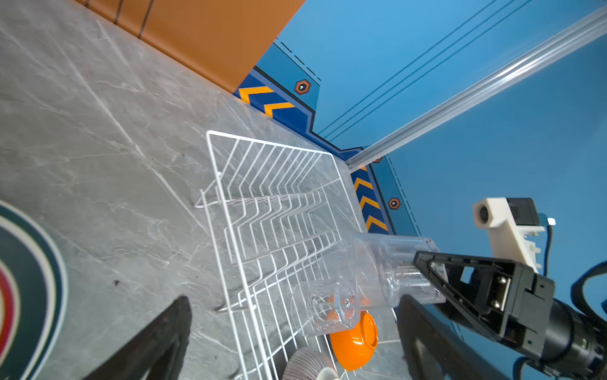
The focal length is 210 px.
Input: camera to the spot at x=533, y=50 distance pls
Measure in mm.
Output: About 598mm from the camera.
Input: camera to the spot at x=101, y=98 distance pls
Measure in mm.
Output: About 299mm from the camera.
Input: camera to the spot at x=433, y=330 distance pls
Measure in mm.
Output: About 75mm from the camera.
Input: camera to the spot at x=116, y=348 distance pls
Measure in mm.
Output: About 217mm from the camera.
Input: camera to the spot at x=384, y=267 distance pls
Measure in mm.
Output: About 235mm from the camera.
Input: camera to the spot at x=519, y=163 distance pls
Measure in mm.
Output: About 602mm from the camera.
